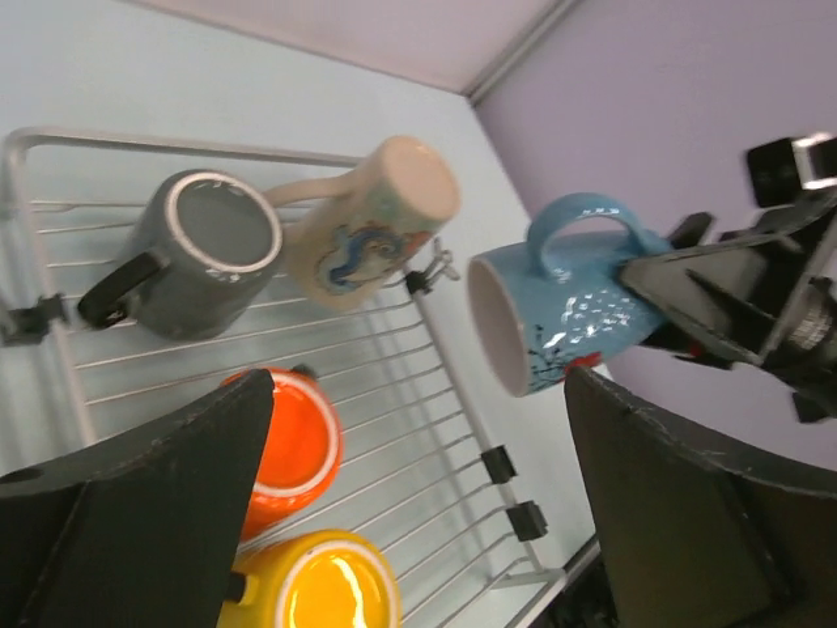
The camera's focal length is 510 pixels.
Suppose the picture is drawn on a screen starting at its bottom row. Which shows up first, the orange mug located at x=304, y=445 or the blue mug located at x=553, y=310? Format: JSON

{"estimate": "the orange mug"}

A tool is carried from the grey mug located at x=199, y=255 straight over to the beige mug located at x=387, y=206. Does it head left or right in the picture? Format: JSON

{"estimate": "right"}

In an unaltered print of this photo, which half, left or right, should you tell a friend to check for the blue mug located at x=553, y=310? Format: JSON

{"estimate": "right"}

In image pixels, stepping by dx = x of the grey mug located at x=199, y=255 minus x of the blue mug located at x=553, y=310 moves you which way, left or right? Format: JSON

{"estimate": "left"}

